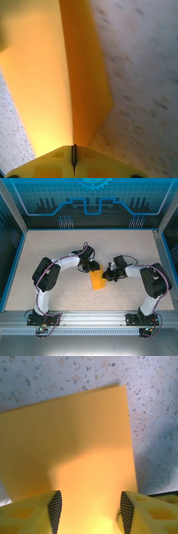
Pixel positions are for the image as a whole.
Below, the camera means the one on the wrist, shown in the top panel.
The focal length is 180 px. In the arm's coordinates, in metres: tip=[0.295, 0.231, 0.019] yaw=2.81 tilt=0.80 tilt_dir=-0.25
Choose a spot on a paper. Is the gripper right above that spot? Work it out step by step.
Paper: at (44, 77)
Where the gripper would land: (88, 144)
Gap right in the image ≈ -0.034 m
Gap up in the image ≈ 0.029 m
Image right, in the arm's axes = (cos(yaw), sin(yaw)) = (cos(2.81), sin(2.81)) = (-0.946, 0.326)
Image up, in the arm's axes = (-sin(yaw), cos(yaw)) = (-0.326, -0.946)
Move = gap right × image right + gap up × image up = -0.034 × (-0.946, 0.326) + 0.029 × (-0.326, -0.946) = (0.023, -0.039) m
Goal = tip + move = (0.295, 0.231) + (0.023, -0.039) = (0.318, 0.192) m
Length of the move = √(0.023² + (-0.039)²) = 0.045 m
Lined up (within 0.02 m)? 0.045 ≥ 0.02, so no
